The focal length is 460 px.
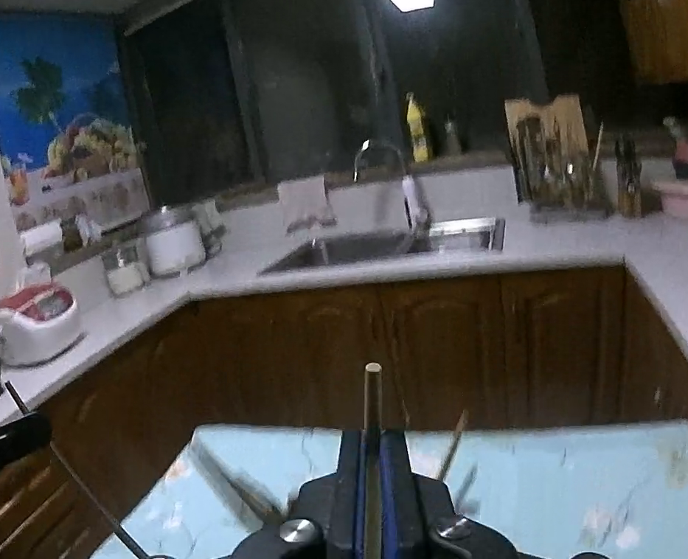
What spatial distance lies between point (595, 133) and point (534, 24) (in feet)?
1.724

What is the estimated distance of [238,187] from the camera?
215.4 centimetres

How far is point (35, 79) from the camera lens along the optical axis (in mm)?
1607

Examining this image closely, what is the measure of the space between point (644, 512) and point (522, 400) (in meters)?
0.955

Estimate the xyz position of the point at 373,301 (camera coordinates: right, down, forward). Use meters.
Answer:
(0.088, 0.067, 1.354)

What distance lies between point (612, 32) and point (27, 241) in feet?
8.024

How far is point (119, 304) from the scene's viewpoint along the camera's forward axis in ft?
5.477

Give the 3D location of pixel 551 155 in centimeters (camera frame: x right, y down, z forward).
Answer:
(68.2, -42.5, 136.3)

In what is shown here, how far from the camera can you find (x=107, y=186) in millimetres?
2057

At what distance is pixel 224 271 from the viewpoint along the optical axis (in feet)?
5.731

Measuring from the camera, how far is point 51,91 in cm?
170.1

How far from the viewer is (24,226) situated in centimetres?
158.8

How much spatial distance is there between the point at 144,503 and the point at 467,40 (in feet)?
6.171

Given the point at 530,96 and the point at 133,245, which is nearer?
the point at 530,96

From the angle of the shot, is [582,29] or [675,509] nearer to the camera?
[675,509]

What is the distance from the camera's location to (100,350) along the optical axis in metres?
1.195

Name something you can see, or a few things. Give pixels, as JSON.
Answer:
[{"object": "pale wooden chopstick", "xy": [372, 387]}]

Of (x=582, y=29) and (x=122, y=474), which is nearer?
(x=122, y=474)
